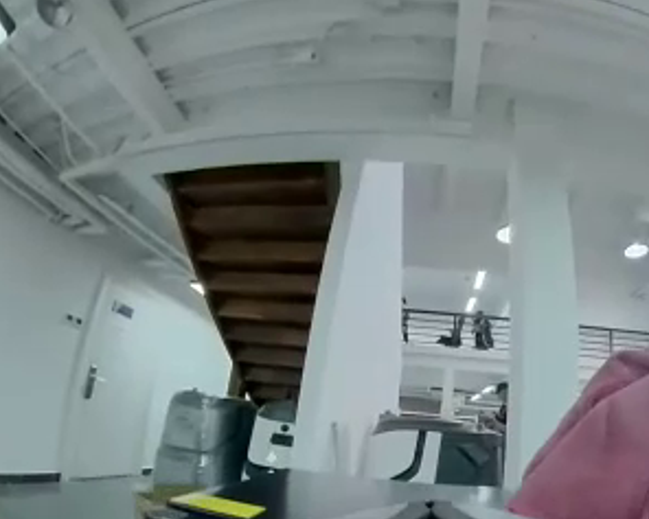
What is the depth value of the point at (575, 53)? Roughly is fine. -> about 4 feet
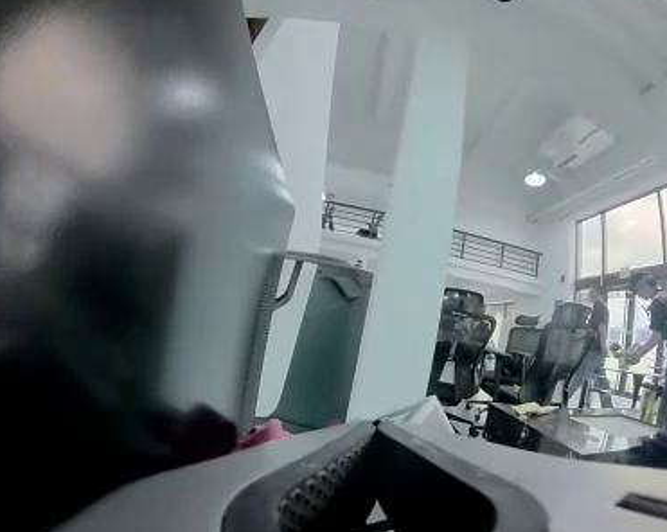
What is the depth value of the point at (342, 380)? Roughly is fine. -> about 4 feet
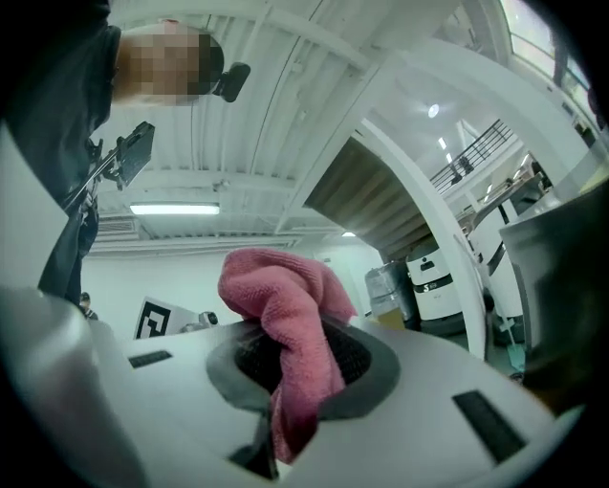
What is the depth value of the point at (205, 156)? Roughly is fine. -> about 4 feet
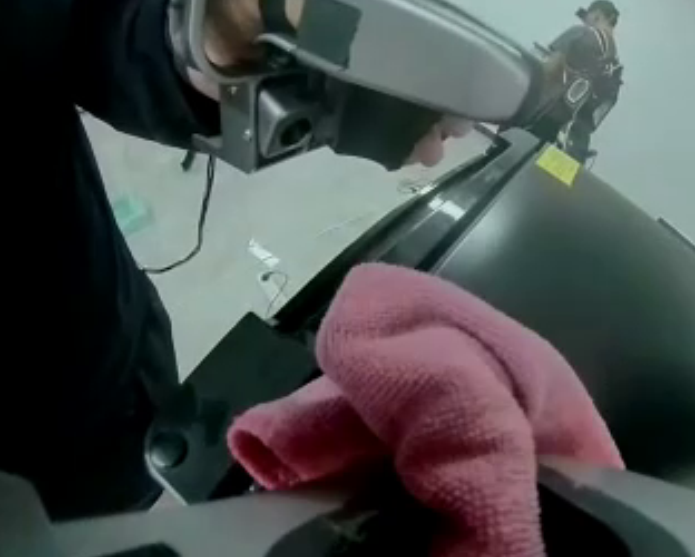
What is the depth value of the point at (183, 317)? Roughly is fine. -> about 5 feet
